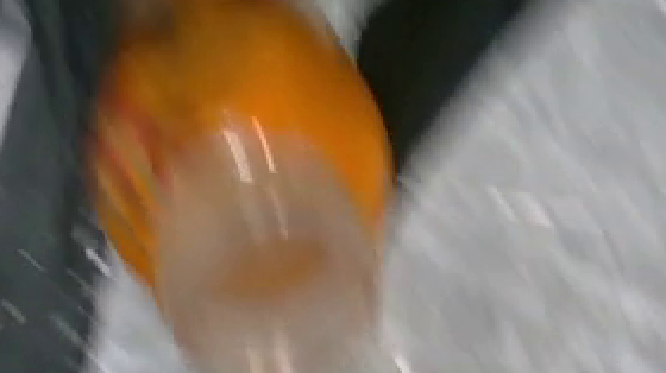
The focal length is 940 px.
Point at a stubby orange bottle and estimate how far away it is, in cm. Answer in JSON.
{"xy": [241, 153], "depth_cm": 15.9}
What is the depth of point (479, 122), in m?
0.430
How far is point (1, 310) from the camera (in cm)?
39.7
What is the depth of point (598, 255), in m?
0.412
